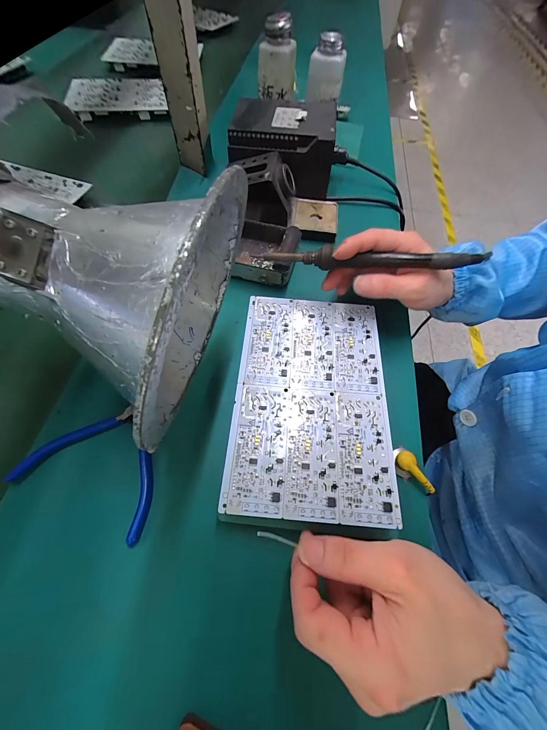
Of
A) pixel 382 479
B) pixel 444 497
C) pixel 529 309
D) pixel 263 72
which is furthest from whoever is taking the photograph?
pixel 263 72

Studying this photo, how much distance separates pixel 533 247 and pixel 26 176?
26.03 inches

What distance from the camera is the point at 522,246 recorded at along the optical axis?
0.952ft

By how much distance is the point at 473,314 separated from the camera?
0.932 feet

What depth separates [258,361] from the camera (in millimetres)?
263

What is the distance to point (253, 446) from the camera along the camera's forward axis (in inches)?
8.89

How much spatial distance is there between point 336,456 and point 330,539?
62mm

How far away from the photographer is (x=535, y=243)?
0.28m

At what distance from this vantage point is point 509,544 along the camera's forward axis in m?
0.28

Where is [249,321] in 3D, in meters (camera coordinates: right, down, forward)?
(-0.025, -0.045, 0.286)

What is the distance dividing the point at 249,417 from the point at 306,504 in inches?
3.20

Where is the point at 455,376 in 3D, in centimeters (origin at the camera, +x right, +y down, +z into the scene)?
(29.0, 1.9, 43.9)

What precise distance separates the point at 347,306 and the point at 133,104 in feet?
1.91

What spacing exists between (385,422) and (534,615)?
0.13 metres

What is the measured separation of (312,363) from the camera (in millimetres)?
265

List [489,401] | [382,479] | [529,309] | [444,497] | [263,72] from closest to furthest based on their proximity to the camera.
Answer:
1. [382,479]
2. [489,401]
3. [529,309]
4. [444,497]
5. [263,72]

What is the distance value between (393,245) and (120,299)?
0.779 feet

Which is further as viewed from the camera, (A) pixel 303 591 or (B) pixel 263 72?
(B) pixel 263 72

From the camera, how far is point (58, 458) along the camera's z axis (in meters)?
0.23

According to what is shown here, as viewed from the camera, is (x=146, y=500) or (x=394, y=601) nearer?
(x=394, y=601)

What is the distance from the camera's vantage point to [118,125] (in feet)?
1.70

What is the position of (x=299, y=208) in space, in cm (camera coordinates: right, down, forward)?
(3.7, -22.1, 38.7)

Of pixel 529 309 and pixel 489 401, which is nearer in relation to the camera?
pixel 489 401
